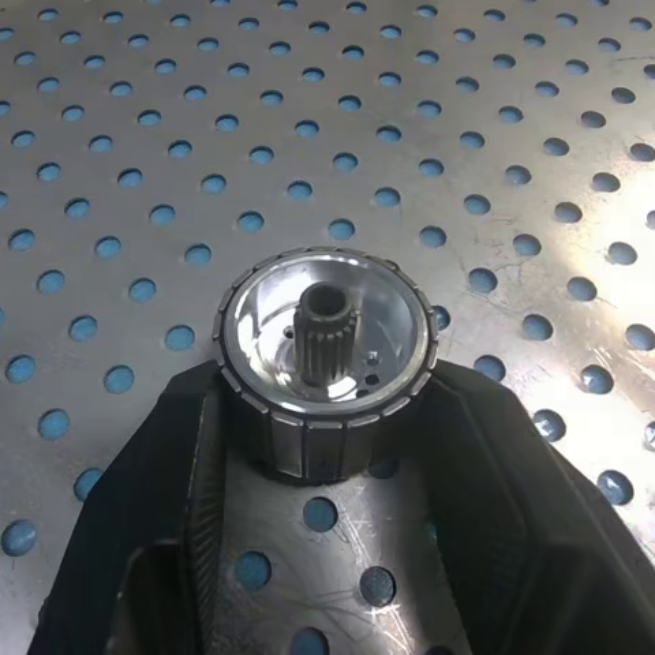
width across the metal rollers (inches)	1.5
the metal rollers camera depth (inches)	3.6
